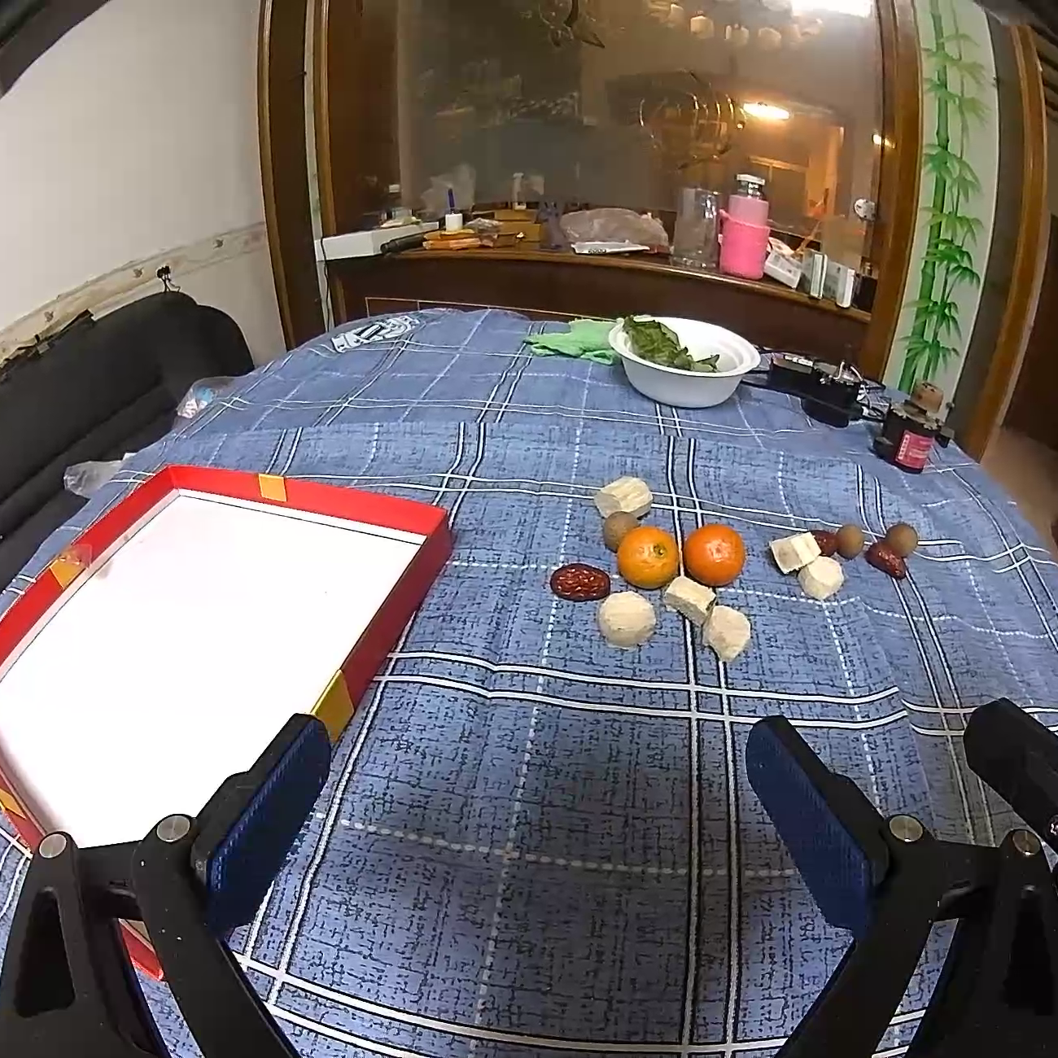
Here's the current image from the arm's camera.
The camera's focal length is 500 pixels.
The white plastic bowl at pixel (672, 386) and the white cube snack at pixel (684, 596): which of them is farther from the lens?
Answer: the white plastic bowl
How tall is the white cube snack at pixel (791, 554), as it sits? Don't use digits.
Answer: two centimetres
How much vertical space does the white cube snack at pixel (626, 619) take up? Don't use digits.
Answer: two centimetres
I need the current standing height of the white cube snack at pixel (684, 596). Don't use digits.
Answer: two centimetres
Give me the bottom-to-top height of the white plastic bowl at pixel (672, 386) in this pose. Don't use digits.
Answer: six centimetres
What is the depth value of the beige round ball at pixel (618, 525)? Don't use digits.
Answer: twenty-eight centimetres
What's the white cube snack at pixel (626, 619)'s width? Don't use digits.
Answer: three centimetres
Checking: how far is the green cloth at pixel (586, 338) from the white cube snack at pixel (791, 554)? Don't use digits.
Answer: forty-one centimetres
